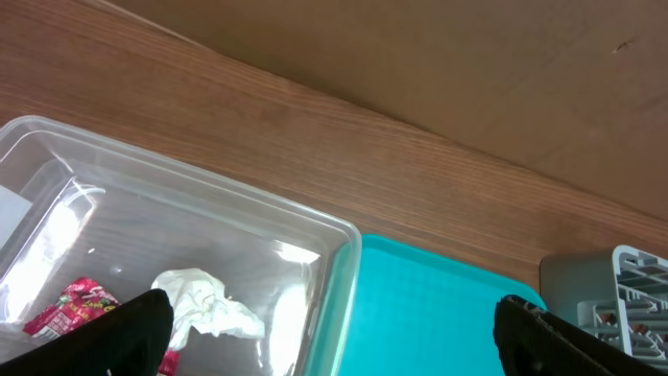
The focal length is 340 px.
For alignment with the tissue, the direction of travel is left.
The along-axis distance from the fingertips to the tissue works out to 16.3 centimetres.
